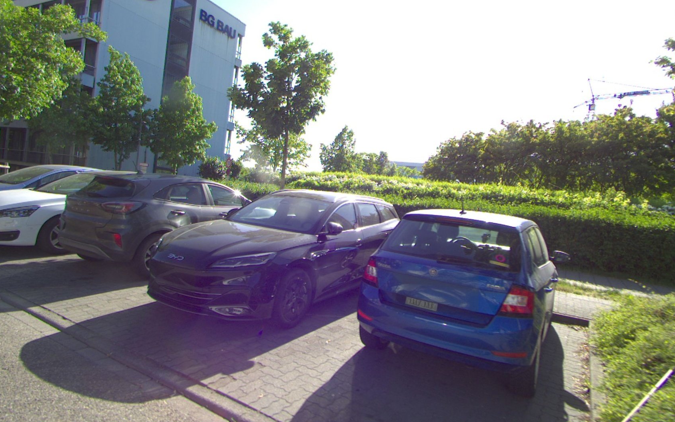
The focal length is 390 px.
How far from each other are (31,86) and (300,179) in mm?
12564

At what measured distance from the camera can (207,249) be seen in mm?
4149

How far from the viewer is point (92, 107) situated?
2644 cm

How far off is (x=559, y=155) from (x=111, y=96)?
2953 cm

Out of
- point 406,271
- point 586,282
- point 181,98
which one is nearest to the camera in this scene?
point 406,271

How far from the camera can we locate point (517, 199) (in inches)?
597

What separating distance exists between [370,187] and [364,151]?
4866 centimetres

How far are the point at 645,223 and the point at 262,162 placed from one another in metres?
20.5

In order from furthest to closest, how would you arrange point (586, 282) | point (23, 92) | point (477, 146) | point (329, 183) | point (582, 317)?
point (477, 146)
point (329, 183)
point (23, 92)
point (586, 282)
point (582, 317)

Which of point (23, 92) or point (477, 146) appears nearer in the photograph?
point (23, 92)

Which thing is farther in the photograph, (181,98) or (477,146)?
(181,98)

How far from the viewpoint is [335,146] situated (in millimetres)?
35355

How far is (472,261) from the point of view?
316 centimetres

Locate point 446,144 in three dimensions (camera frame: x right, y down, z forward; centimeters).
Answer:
(801, -471, 2873)

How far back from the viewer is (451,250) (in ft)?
11.3

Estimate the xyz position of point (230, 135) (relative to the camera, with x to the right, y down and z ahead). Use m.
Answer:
(-12.48, -8.53, 46.38)

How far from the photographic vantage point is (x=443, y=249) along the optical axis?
345cm

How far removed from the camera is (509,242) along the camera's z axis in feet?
10.7

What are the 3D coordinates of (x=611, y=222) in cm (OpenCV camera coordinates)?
(739, 29, 1047)

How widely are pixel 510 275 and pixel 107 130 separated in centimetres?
3088

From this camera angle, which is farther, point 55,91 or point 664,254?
point 55,91

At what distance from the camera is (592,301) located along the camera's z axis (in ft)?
22.5

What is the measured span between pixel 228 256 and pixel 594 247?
10.5m
